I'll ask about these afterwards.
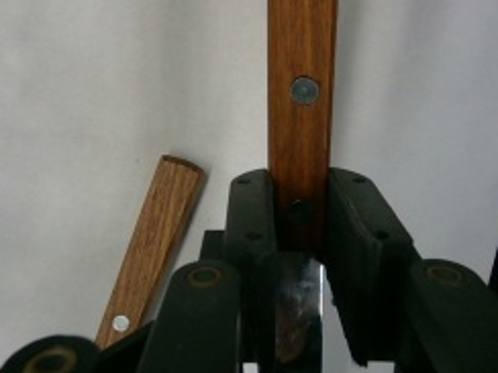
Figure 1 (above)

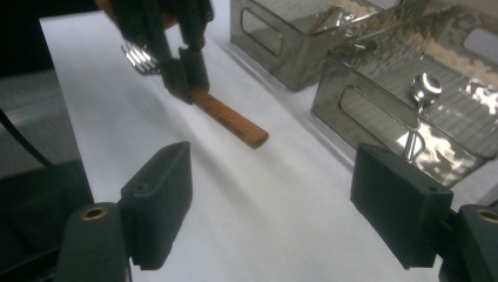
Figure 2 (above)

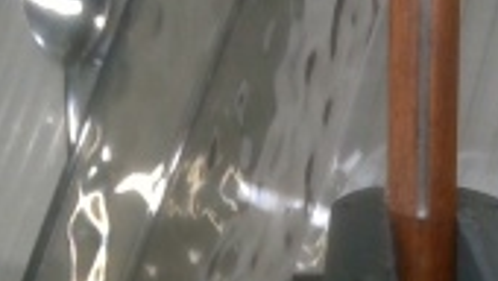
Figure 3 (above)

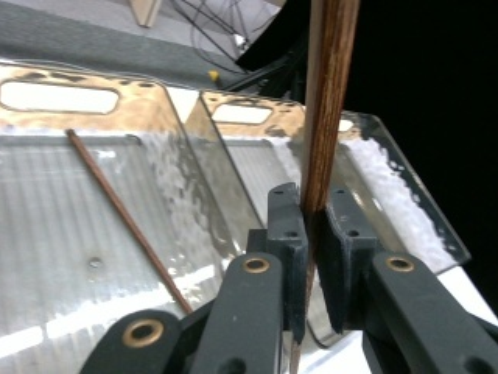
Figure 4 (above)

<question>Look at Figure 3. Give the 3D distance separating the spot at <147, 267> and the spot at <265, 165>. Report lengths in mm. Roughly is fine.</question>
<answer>about 47 millimeters</answer>
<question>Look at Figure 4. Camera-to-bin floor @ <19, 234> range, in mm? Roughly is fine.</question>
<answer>about 256 millimeters</answer>
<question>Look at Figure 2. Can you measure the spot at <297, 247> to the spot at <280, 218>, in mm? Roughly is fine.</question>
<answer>about 27 millimeters</answer>
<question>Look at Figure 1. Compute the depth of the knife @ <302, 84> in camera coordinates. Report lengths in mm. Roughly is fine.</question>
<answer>about 80 millimeters</answer>
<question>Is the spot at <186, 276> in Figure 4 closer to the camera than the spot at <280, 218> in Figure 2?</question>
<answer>no</answer>
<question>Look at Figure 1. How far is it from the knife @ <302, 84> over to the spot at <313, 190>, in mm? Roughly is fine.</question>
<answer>about 21 millimeters</answer>
